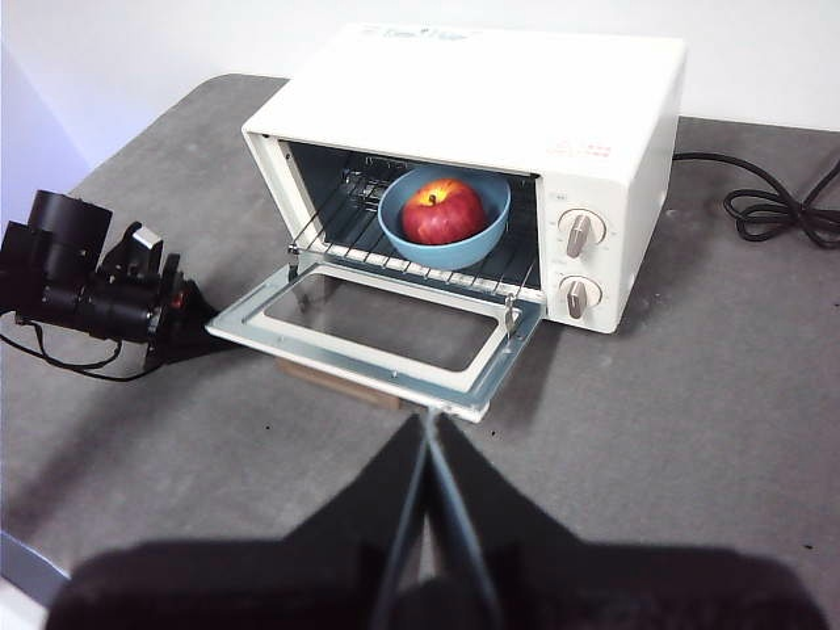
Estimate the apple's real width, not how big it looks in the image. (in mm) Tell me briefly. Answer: Around 77 mm, I'd say.
